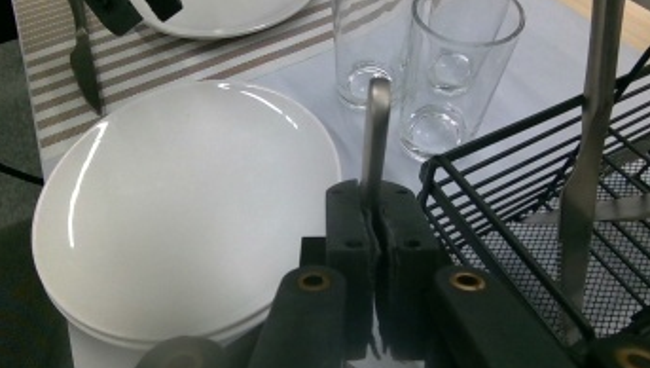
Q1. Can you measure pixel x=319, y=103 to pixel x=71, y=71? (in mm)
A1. 239mm

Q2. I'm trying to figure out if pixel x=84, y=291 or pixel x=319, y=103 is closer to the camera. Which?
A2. pixel x=84, y=291

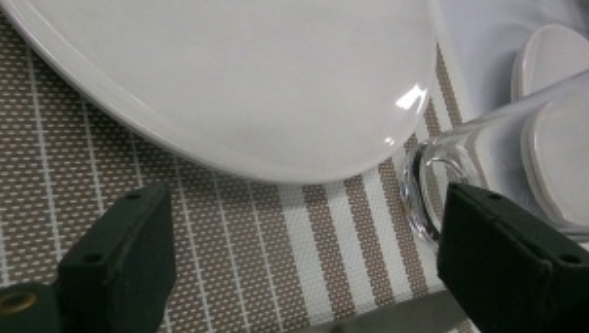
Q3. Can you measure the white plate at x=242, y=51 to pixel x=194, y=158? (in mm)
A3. 64mm

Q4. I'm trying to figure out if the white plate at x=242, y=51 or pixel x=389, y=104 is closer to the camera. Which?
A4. the white plate at x=242, y=51

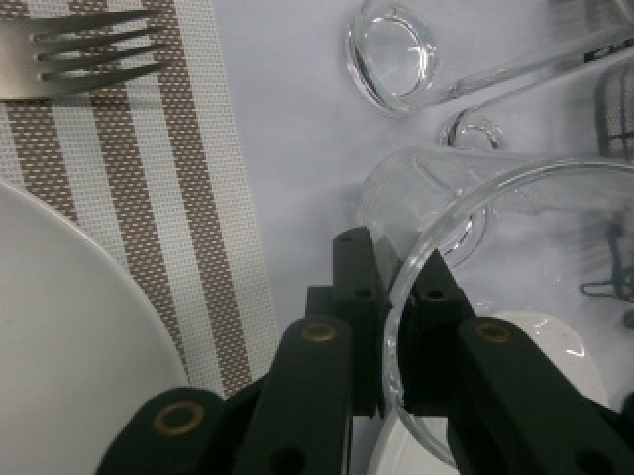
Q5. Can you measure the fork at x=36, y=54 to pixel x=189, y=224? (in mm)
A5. 69mm

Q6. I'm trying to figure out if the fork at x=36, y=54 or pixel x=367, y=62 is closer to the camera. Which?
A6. the fork at x=36, y=54

